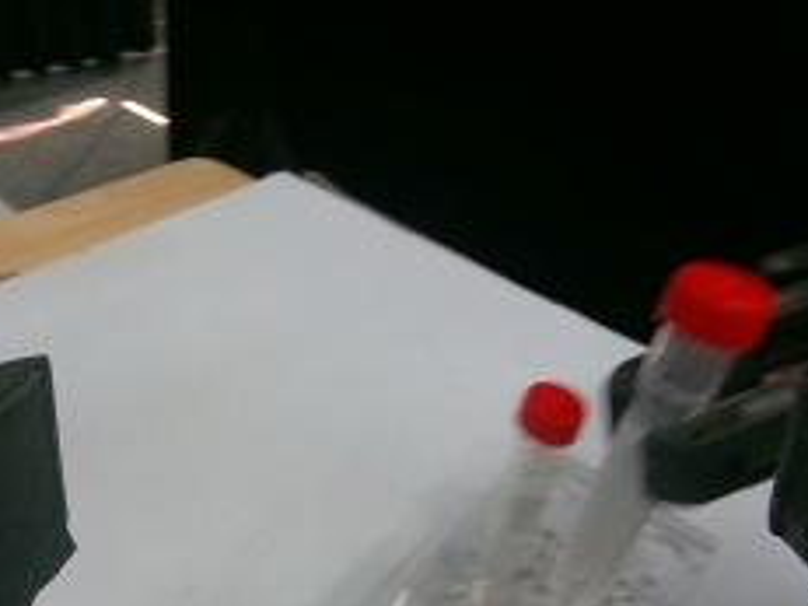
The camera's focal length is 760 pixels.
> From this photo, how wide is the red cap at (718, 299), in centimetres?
2.1 cm
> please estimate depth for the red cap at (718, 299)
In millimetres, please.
159 mm
